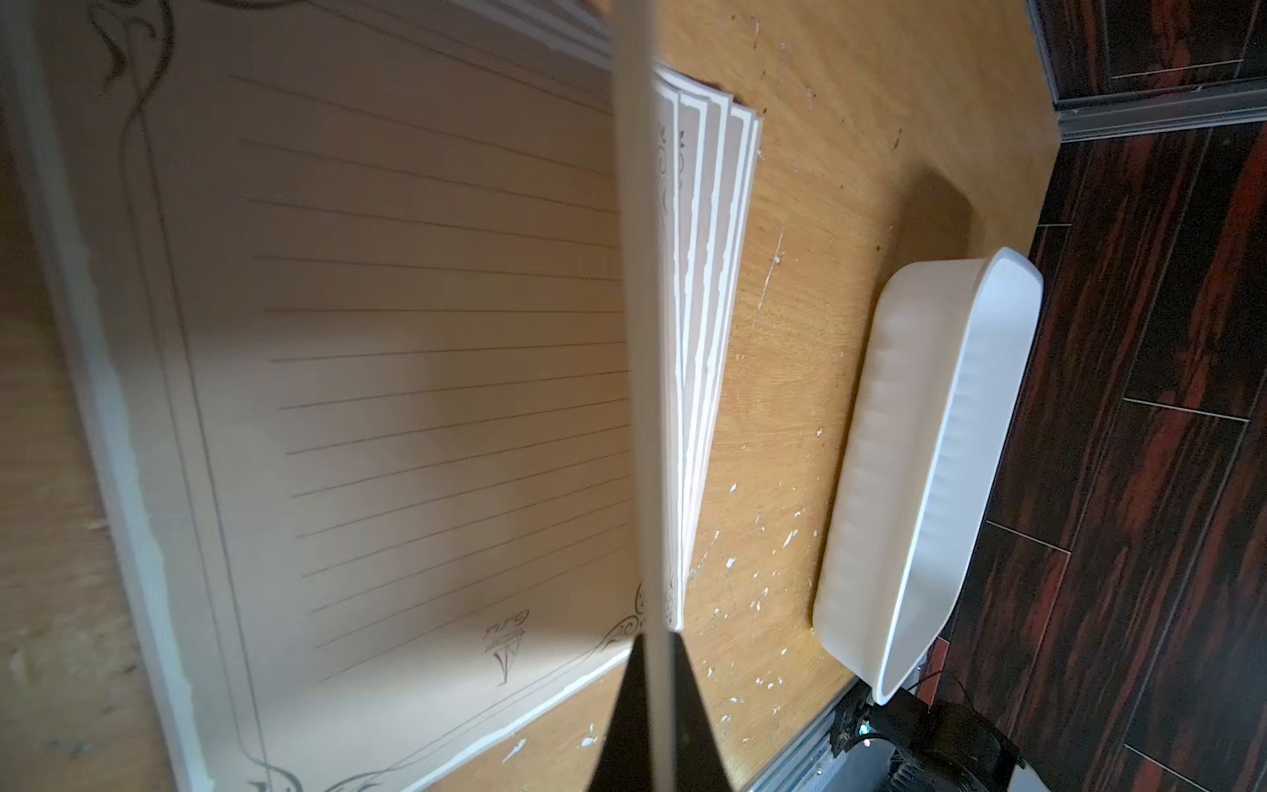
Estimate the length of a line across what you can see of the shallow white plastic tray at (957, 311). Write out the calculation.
Physical size ~ 30.2 cm
Opposite edges: (858, 676), (972, 259)
Apparent size = sqrt((972 - 858)**2 + (676 - 259)**2) = 432 px
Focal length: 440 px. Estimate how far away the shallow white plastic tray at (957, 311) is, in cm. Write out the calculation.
Distance = focal length * physical size / apparent size = 440 * 30.2 / 432 = 30.8 cm
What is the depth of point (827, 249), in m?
0.284
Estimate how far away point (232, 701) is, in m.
0.123
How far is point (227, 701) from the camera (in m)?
0.122
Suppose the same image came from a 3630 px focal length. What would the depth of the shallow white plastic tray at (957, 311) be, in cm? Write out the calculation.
Distance = focal length * physical size / apparent size = 3630 * 30.2 / 432 = 253.8 cm
